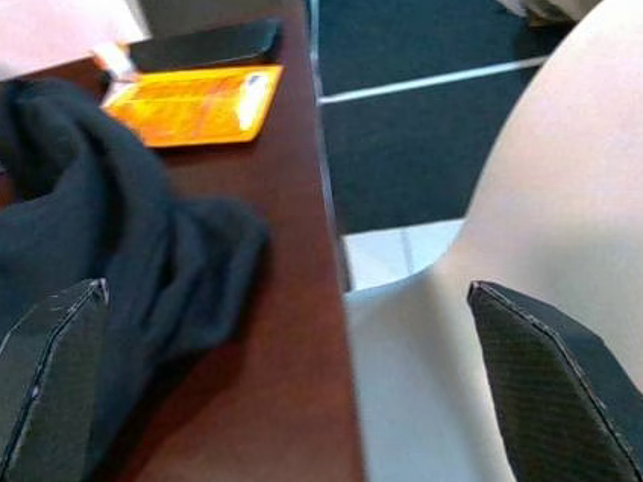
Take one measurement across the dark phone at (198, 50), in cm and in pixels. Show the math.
Actual span: about 14.7 cm
Edge pixels: (132, 63), (280, 36)
Span in pixels = sqrt((280 - 132)^2 + (63 - 36)^2) = 150 px
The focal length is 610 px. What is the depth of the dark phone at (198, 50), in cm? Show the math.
Depth = focal length * actual span / span in pixels = 610 * 14.7 / 150 = 59.8 cm
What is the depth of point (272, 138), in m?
0.430
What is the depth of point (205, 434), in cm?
25.2
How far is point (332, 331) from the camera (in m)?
0.281
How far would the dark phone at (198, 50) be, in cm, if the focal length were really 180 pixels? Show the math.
Depth = focal length * actual span / span in pixels = 180 * 14.7 / 150 = 17.6 cm
